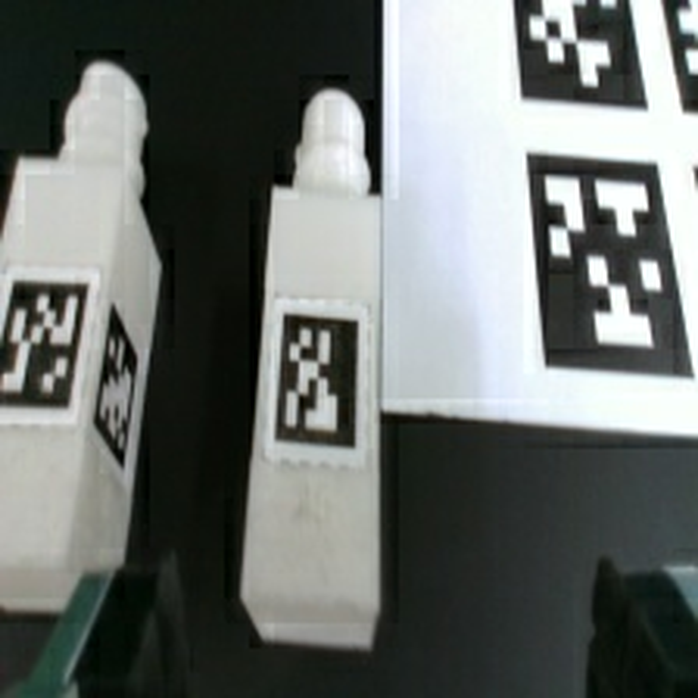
Query: I need to know which of the surface at x=151, y=154 and the surface at x=297, y=599 is farther from the camera.
Result: The surface at x=151, y=154.
Query: Which sits in front relative to the camera, the surface at x=412, y=98 or the surface at x=310, y=465?
Result: The surface at x=310, y=465.
Query: Tell me whether the surface at x=549, y=269 is closer to the camera than the surface at x=82, y=425. True or false?
Result: False.
Query: In this picture, how far from the camera is the surface at x=35, y=462, in cm?
Result: 11.6 centimeters.
Query: Determine the distance from the surface at x=297, y=599 to the surface at x=35, y=462. (Unit: cm)
Result: 6.5 centimeters.
